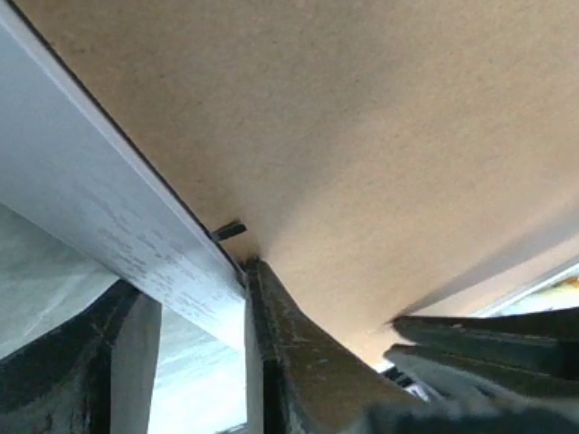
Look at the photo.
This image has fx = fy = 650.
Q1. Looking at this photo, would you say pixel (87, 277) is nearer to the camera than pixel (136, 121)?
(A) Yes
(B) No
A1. (B)

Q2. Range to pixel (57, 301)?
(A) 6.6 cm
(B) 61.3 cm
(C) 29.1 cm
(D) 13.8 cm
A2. (D)

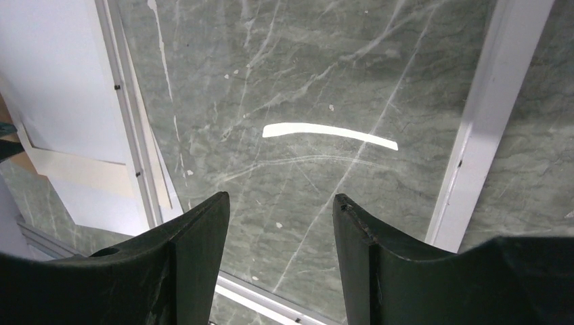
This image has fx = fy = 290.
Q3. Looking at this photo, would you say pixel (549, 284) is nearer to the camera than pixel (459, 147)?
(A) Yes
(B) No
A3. (A)

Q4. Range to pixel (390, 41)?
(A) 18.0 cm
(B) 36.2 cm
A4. (A)

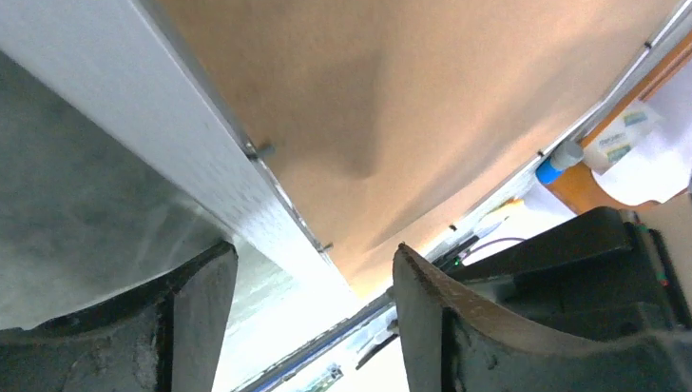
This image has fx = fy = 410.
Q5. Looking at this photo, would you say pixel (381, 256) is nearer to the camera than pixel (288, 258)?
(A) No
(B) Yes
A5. (A)

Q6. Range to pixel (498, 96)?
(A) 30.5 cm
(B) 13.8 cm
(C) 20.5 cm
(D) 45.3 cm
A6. (C)

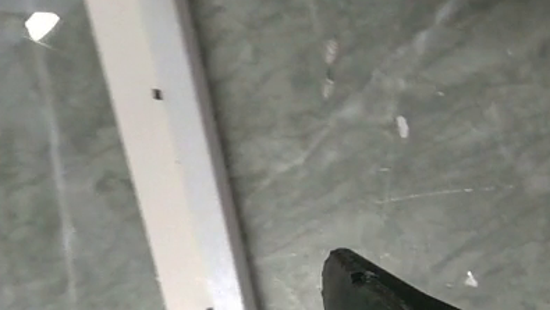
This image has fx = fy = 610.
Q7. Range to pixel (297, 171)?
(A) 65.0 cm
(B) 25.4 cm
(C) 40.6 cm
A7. (B)

